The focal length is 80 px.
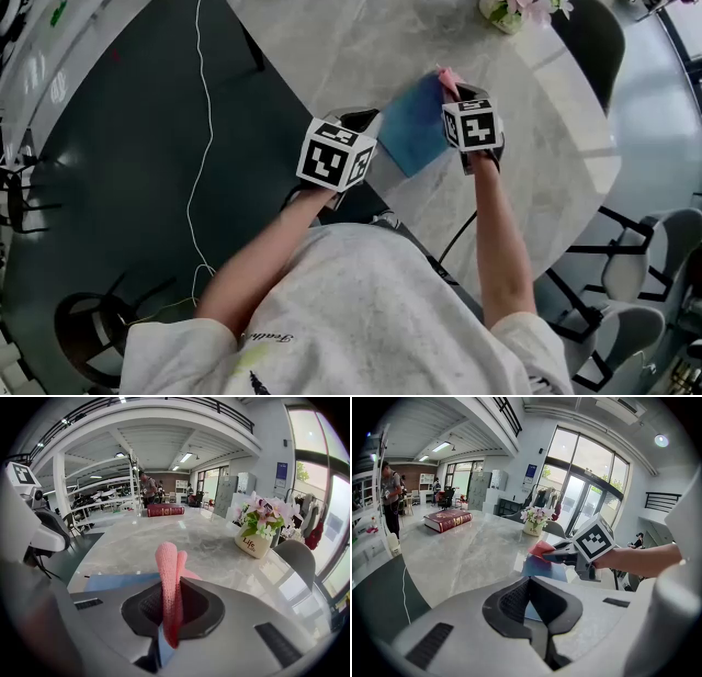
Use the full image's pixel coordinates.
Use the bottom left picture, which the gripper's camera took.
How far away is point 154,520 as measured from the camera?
0.411 m

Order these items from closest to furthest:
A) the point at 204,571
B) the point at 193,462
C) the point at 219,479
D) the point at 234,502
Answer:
1. the point at 204,571
2. the point at 234,502
3. the point at 219,479
4. the point at 193,462

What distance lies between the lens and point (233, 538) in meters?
0.295

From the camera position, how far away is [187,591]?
0.271 feet

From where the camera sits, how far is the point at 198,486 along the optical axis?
4952 mm

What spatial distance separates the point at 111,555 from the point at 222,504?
352.0cm

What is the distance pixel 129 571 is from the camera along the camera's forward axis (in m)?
0.158

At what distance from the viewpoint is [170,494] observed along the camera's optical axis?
524.8cm

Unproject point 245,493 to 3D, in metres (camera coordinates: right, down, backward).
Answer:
(2.076, -1.297, -1.888)

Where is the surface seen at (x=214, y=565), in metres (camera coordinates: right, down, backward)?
(0.092, 0.071, -0.184)

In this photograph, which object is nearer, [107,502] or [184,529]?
[184,529]

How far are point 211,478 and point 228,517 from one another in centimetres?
297.1

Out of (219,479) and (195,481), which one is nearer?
(219,479)

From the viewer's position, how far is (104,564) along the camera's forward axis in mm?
163

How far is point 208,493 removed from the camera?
425.9 cm

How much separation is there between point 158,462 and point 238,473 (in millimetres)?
4400

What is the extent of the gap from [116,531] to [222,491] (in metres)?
3.622
